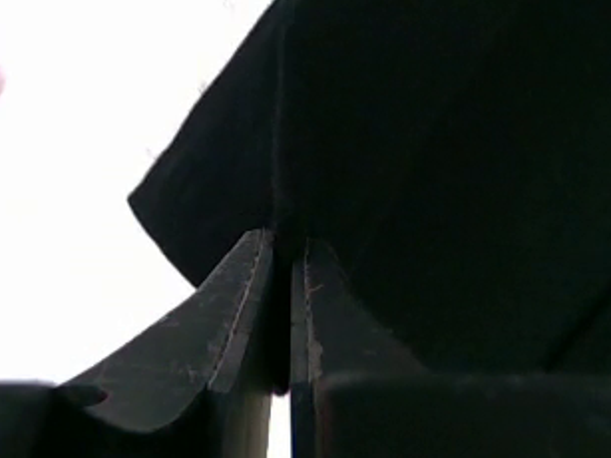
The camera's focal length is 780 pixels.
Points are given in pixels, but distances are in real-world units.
straight-line distance pixel (446, 188) to pixel (100, 327) ... 132 millimeters
pixel (102, 277) observed depth ... 278 millimeters
depth at pixel (454, 82) ... 237 millimeters
camera-to-pixel (100, 327) distance ... 283 millimeters
viewer distance to pixel (32, 249) ... 277 millimeters
less depth (pixel (327, 369) vs pixel (552, 371)) ... Pixel (327, 369)
pixel (446, 188) distance from viewpoint ... 250 millimeters
